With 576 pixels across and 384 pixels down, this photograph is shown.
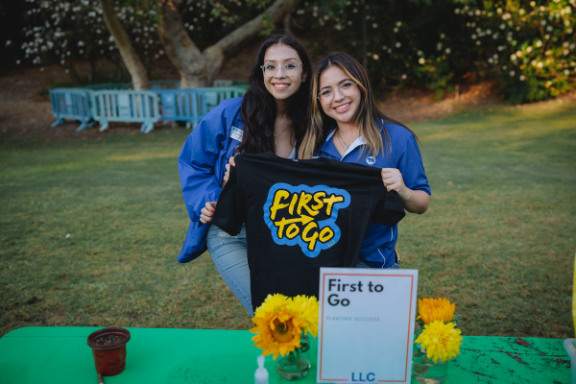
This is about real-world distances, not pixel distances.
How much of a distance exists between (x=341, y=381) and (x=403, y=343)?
0.25 meters

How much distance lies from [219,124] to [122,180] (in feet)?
16.5

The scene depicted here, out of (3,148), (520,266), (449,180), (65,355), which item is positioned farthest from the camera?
(3,148)

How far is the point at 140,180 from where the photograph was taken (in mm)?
6742

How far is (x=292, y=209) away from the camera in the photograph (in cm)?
186

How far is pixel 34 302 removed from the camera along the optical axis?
130 inches

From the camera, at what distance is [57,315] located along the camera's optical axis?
314 cm

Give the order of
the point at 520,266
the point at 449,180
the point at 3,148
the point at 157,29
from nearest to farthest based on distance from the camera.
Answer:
the point at 520,266, the point at 449,180, the point at 3,148, the point at 157,29

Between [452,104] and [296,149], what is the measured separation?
1269 centimetres

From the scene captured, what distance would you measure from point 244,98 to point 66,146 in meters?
9.19

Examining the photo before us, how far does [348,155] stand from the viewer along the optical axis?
2.12 m

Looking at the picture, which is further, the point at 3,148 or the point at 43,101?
the point at 43,101

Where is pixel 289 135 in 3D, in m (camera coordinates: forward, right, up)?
(2.43, 0.01, 0.32)

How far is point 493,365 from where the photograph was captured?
1.61 metres

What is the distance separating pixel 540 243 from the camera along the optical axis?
4.17m

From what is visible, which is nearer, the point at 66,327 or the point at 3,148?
the point at 66,327

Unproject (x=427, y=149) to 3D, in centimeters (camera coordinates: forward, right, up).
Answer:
(860, 278, 85)

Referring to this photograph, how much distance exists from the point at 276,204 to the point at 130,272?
2.41 metres

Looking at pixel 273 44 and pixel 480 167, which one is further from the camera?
pixel 480 167

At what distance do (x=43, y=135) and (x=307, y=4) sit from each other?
32.1 ft

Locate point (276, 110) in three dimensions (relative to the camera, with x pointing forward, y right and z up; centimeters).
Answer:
(242, -7, 46)

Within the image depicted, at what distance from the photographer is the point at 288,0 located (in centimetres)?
1231

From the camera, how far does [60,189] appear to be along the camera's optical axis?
20.7 feet
